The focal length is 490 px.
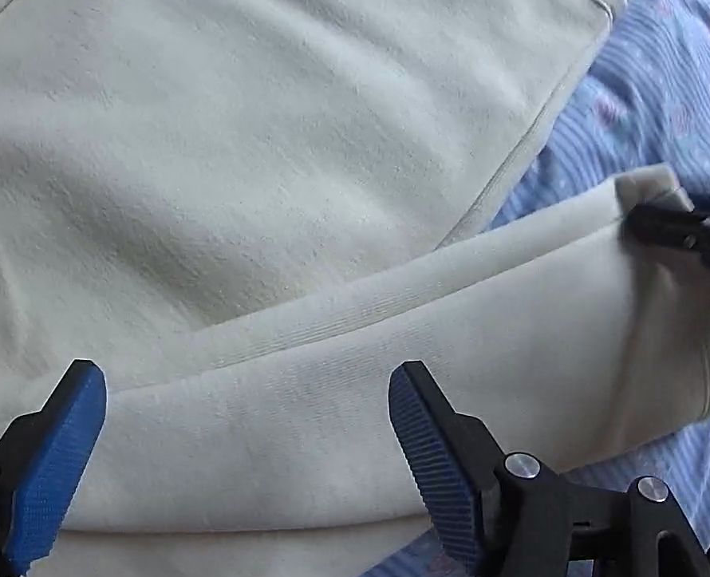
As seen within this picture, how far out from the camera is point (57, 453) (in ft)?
0.25

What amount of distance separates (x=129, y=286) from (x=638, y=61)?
275 millimetres

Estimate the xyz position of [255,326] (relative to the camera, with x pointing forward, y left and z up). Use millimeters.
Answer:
(172, 35, -14)

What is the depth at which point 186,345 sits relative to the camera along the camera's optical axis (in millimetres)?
167

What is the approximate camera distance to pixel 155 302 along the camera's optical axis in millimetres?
163

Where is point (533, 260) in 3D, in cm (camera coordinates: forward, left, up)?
(19.6, -7.6, 1.0)

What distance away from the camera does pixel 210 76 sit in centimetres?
16.5

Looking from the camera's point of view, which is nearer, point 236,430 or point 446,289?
point 236,430

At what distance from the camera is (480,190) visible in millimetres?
192

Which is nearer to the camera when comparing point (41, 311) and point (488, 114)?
point (41, 311)

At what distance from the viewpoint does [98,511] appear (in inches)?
5.81

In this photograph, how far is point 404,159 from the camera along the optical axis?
18.4 cm

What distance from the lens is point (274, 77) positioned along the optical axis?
17.1 centimetres

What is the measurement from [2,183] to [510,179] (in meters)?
0.20

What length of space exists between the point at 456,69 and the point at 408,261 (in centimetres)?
8.4

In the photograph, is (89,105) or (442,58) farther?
(442,58)

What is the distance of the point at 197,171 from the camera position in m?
0.16

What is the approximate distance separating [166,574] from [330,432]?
92 millimetres

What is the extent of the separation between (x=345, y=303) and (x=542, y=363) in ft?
0.28

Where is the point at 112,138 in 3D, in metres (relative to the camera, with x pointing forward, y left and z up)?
(0.155, 0.087, 0.054)

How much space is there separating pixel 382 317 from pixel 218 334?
61 millimetres
